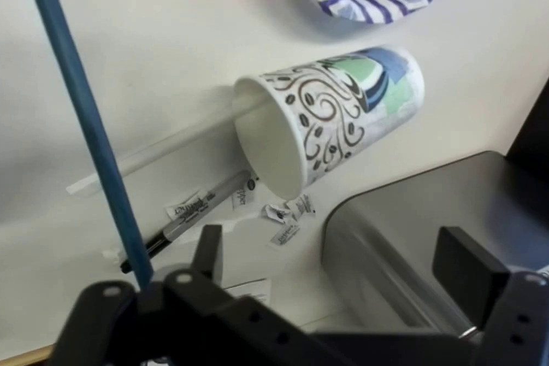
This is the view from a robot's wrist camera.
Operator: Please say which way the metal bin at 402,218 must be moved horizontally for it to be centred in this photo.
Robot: Left
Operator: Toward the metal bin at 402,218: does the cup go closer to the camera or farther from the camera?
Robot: Farther
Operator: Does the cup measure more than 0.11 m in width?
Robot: No
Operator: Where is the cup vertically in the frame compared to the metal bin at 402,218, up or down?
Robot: Up
